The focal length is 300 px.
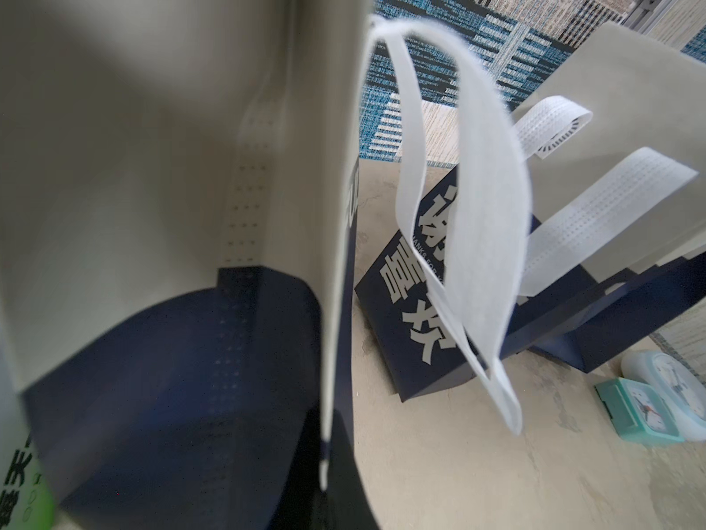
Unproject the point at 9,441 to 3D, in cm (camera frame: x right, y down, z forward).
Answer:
(-16.0, 7.7, 12.5)

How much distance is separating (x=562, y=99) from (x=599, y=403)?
378 millimetres

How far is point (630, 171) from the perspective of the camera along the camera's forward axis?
15.9cm

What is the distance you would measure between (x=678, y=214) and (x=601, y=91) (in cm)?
8.9

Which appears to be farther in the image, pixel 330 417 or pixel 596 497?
pixel 596 497

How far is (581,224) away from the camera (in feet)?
0.539

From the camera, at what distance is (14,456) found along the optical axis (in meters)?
0.128

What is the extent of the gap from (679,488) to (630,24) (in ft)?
2.301

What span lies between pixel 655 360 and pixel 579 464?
0.693ft

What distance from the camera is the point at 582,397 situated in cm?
40.0

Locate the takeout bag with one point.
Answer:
(110,151)

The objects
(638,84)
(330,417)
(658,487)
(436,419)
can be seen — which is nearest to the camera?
(330,417)

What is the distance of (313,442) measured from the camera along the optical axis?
0.077 meters

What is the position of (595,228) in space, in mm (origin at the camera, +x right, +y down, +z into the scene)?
(123, -18, 162)

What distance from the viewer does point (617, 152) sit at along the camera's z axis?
0.589ft

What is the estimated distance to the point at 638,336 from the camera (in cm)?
35.3

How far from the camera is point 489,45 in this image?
20.63 inches

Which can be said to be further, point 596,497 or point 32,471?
point 596,497
